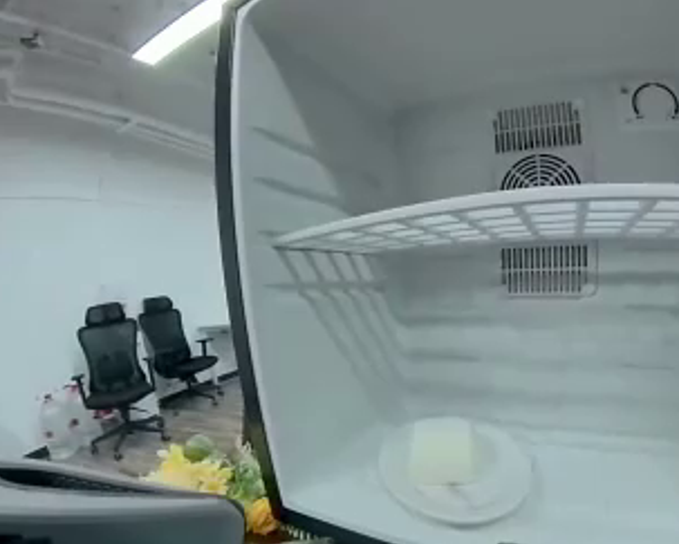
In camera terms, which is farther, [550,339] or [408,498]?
[550,339]

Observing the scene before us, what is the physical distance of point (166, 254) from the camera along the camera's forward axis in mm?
4114

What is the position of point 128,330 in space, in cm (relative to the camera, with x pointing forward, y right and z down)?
(276.2, -179.1, 38.8)

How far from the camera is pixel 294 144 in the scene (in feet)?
1.007

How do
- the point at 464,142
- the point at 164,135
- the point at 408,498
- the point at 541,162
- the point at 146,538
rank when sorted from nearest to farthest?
the point at 146,538, the point at 408,498, the point at 541,162, the point at 464,142, the point at 164,135

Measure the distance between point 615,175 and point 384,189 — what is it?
0.247m

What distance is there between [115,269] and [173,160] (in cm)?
153.1

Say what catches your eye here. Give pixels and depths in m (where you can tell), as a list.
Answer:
- plate [500, 477]: 0.212 m
- wire shelf [570, 222]

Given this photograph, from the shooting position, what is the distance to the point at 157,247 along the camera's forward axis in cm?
403.1

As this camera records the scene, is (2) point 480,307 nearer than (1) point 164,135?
Yes

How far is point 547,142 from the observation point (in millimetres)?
314

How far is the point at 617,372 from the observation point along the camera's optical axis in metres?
0.255

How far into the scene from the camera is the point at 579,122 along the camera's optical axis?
29.5 cm

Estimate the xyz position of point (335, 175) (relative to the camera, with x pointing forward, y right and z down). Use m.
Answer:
(0.345, -0.006, -0.093)

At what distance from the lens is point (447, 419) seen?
0.257 m

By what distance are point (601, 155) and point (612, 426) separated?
0.279m

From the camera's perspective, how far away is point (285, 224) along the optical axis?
29.0 centimetres

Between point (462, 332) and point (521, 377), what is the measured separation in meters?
0.084
